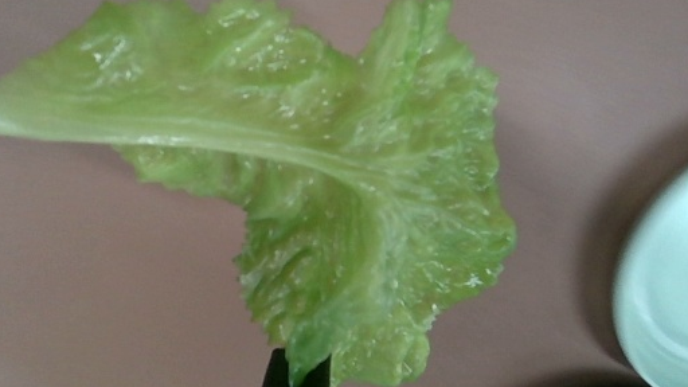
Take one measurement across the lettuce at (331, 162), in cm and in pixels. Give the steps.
Real size ≈ 13.8 cm
Opposite edges: (129, 2), (487, 285)
Size in the image = sqrt((487 - 129)^2 + (285 - 2)^2) = 456 px
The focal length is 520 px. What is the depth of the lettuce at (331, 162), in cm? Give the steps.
Depth = focal length * real size / size in the image = 520 * 13.8 / 456 = 15.7 cm
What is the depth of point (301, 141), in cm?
15.0
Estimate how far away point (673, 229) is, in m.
0.317
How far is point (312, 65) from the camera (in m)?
0.151
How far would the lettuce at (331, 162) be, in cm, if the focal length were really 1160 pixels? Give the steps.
Depth = focal length * real size / size in the image = 1160 * 13.8 / 456 = 35.1 cm
